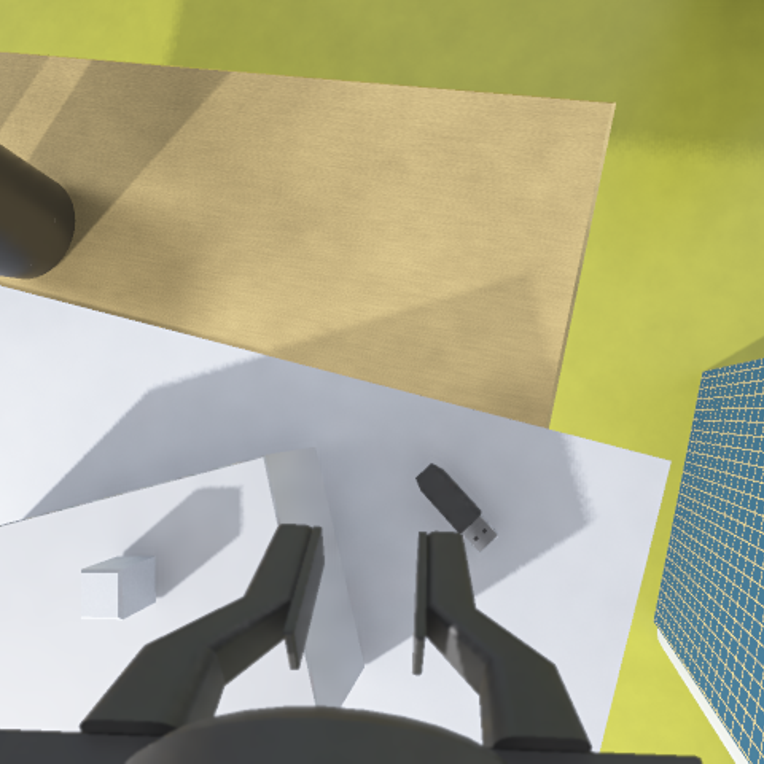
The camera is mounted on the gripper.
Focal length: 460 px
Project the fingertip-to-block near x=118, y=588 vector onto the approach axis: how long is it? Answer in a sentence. In the pointing direction, the distance still to close between the jaws and the block near x=118, y=588 is 2.6 cm.
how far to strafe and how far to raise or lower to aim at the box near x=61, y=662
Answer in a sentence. Lining up the fingers on the box near x=61, y=662 means moving them 14.1 cm left and 10.3 cm down.
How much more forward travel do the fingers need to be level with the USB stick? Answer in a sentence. Only counting the approach direction, the USB stick is forward of the fingertip plane by 7.0 cm.
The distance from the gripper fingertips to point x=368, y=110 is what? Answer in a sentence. Point x=368, y=110 lies roughly 22.3 cm from the fingertips.
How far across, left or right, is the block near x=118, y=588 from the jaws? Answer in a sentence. The TCP must translate sideways to align with the block near x=118, y=588, by 10.1 cm left.
